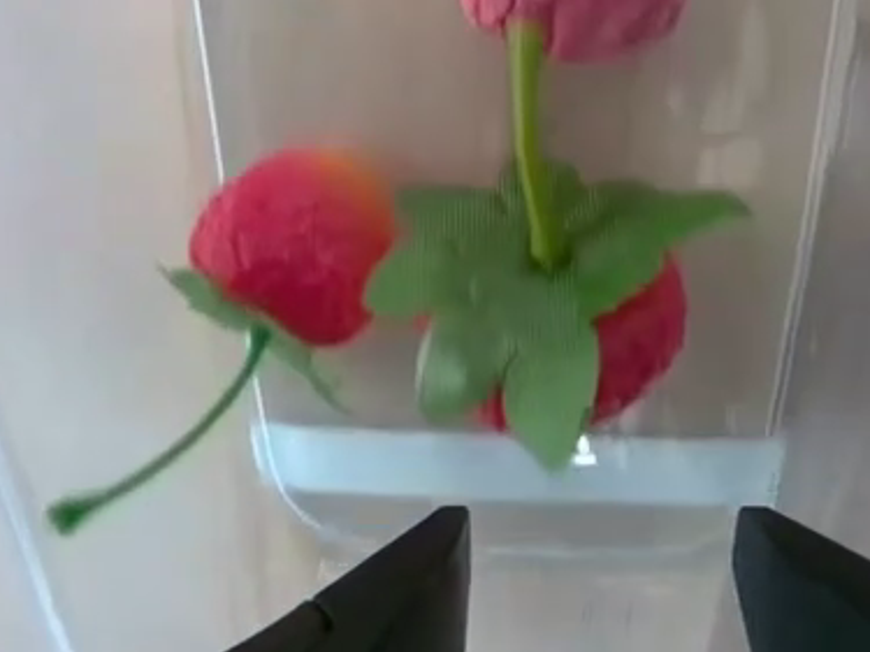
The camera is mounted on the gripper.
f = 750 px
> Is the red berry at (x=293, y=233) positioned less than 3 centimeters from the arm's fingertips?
Nope.
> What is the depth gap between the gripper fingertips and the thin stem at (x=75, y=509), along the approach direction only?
1.1 centimeters or so.
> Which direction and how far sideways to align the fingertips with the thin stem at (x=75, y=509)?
8.6 centimeters left, more or less.
